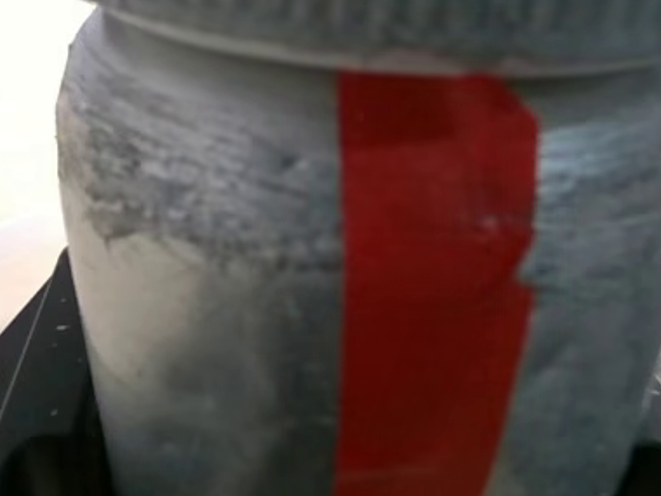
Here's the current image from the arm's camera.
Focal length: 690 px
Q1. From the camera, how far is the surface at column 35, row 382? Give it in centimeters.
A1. 6.2

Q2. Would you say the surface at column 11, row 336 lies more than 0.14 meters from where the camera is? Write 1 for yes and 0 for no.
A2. 0

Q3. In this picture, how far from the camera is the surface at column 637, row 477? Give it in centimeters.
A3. 6.9

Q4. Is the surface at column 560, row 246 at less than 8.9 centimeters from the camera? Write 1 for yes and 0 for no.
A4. 1

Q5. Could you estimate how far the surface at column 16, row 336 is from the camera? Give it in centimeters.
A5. 6.6

